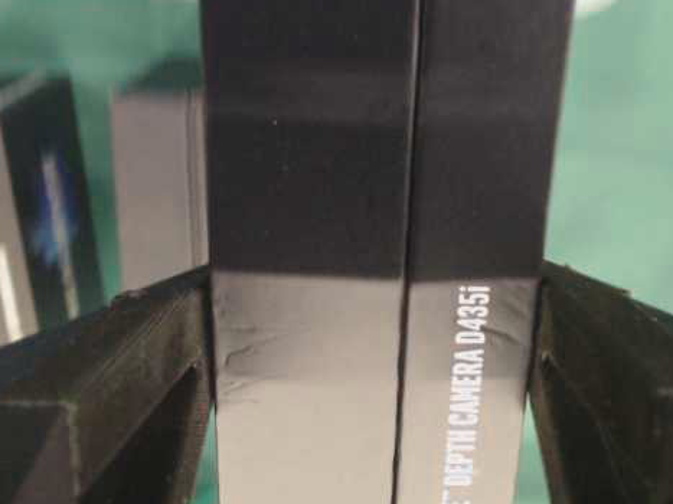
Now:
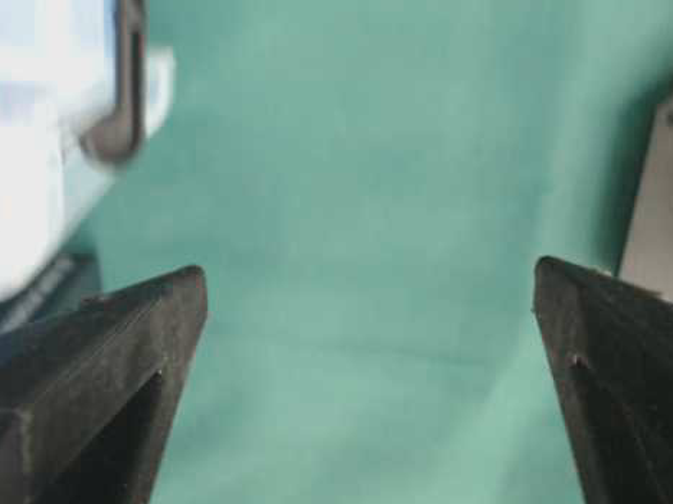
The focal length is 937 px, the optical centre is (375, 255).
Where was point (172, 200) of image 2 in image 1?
hidden
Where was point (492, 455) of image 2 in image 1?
out of view
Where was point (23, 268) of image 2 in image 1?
out of view
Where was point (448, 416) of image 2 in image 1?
out of view
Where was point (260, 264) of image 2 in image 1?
[618, 77]
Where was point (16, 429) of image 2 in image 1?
on the gripper
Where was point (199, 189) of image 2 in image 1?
hidden
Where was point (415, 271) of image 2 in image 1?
out of view
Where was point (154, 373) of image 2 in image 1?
on the gripper
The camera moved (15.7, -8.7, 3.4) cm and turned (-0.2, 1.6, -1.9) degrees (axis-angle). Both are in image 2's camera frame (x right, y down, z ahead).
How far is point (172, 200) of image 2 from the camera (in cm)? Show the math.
Same point in image 1: hidden, so can't triangulate
Depth ≈ 40.5 cm
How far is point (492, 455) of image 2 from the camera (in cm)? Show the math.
Same point in image 1: out of view, so can't triangulate
Depth ≈ 44.6 cm
